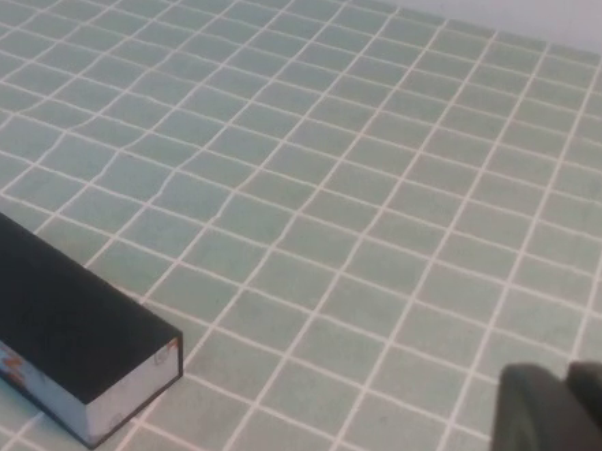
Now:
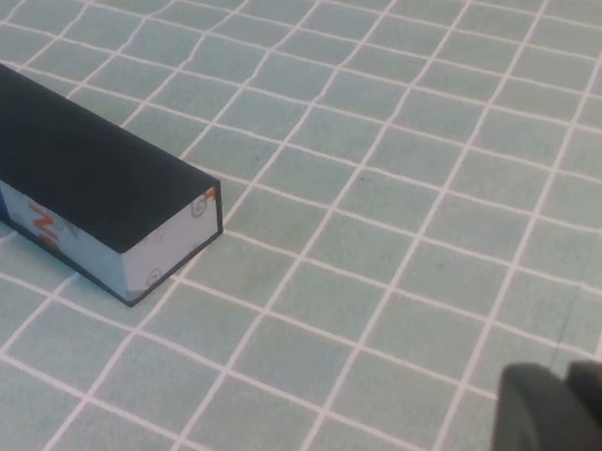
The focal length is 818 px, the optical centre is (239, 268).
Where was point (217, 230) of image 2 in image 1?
[178, 374]
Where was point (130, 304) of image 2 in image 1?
[91, 447]
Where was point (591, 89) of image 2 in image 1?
[527, 248]
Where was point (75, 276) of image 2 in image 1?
[40, 416]
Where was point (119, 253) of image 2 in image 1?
[84, 404]
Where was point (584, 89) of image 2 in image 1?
[520, 247]
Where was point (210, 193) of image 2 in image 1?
[173, 343]
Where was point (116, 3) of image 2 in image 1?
[92, 132]
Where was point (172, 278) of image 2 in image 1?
[133, 421]
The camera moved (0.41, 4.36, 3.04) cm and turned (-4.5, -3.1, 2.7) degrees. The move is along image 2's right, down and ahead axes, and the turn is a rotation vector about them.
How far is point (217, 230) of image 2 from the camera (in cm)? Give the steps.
Same point in image 1: (178, 374)
Lens distortion: small
Without the rotation = (178, 374) rotated by (4.5, 3.1, -2.7) degrees = (226, 311)
Disparity in y = 311 - 230 = 81 px
Pixels from centre = 311 - 268 = 43 px
Depth = (focal length * move down - pixels from centre * move ahead) / disparity = (818 * 4.36 - 43 * 3.04) / 81 = (3566.48 - 130.72) / 81 = 3435.76 / 81 = 42.4 cm
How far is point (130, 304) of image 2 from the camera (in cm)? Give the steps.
Same point in image 1: (91, 447)
Lens distortion: small
Without the rotation = (91, 447) rotated by (4.5, 3.1, -2.7) degrees = (145, 385)
Disparity in y = 385 - 304 = 81 px
Pixels from centre = 385 - 268 = 117 px
Depth = (focal length * move down - pixels from centre * move ahead) / disparity = (818 * 4.36 - 117 * 3.04) / 81 = (3566.48 - 355.68) / 81 = 3210.8 / 81 = 39.6 cm
